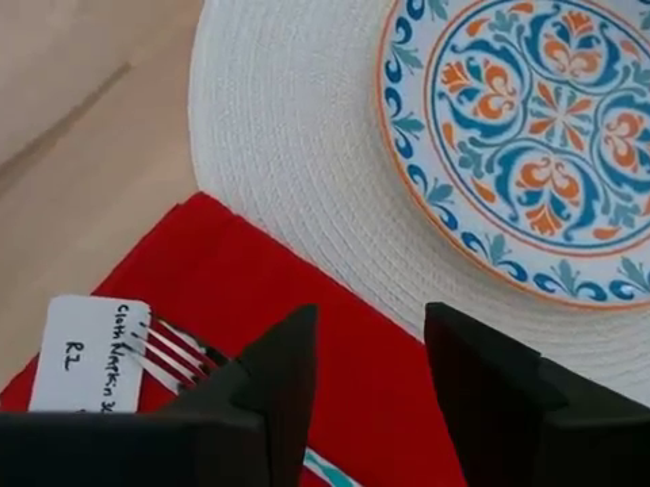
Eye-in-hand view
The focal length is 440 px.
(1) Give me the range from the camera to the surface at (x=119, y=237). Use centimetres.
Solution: 19.3 cm
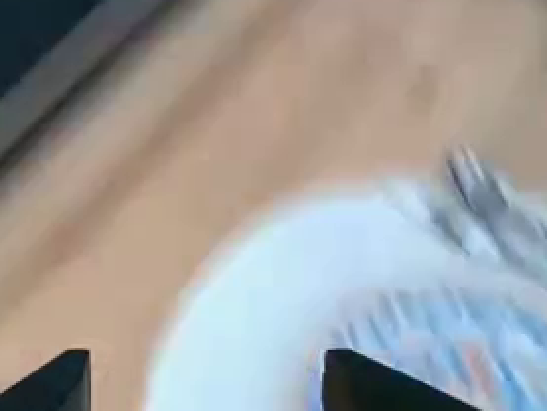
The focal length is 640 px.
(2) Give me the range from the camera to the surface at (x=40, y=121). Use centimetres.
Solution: 48.8 cm
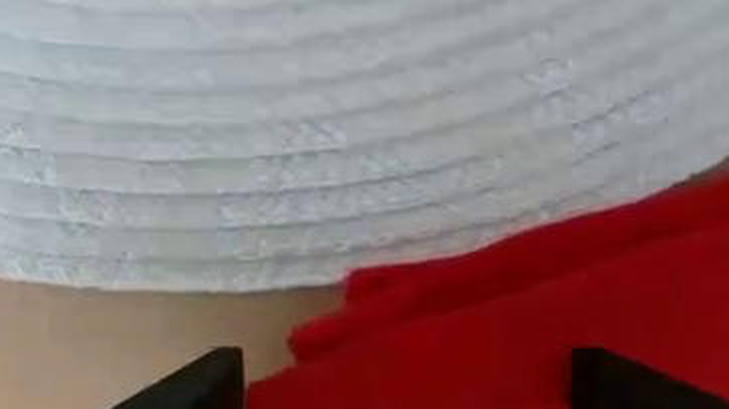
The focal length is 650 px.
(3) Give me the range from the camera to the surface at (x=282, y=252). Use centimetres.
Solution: 10.6 cm
